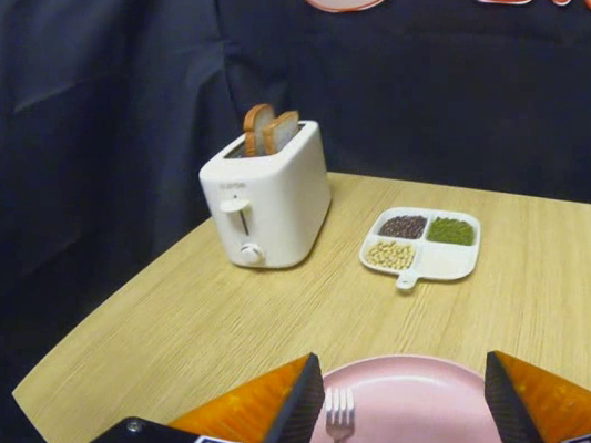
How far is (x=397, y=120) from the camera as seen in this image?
0.71 m

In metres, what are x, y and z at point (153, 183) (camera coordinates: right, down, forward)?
(-0.370, -0.105, 0.879)

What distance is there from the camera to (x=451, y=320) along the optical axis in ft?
1.18

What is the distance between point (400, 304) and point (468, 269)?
0.326 feet

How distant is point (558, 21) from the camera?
391 millimetres

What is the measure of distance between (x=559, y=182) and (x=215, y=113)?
81.5 cm

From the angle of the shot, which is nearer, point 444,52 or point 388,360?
point 388,360

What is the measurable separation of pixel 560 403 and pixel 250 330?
369mm

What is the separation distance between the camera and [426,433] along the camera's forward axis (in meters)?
0.24

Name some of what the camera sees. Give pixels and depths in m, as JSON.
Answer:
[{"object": "white divided dish", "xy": [423, 243], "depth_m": 0.480}, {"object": "white toaster", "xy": [267, 201], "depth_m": 0.431}, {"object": "pale wooden bench", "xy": [550, 298], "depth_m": 0.337}]

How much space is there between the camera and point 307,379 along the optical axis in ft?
0.43

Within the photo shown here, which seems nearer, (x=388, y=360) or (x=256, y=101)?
(x=388, y=360)

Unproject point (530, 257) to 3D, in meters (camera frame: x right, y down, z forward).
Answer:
(0.311, 0.059, 0.412)

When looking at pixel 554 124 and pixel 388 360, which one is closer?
pixel 388 360

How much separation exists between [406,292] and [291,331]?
148 mm

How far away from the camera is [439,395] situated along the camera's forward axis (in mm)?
270

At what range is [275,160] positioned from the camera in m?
0.43

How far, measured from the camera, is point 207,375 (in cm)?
35.7
